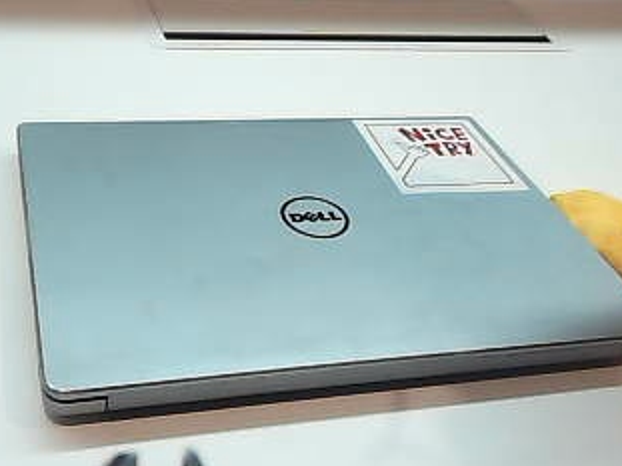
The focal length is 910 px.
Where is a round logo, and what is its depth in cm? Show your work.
Position in the image: (307, 215)
Opposite edges: (281, 217), (349, 217)
Span in pixels = 349 - 281 = 68 px
True span ~ 4.1 cm
Distance from the camera = focal length * true span / span in pixels = 910 * 4.1 / 68 = 54.9 cm
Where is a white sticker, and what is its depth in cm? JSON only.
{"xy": [433, 155], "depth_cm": 60.5}
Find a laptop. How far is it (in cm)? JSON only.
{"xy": [223, 263], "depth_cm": 47.8}
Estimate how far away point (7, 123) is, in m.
0.606
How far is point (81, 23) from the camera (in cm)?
75.3
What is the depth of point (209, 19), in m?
0.796
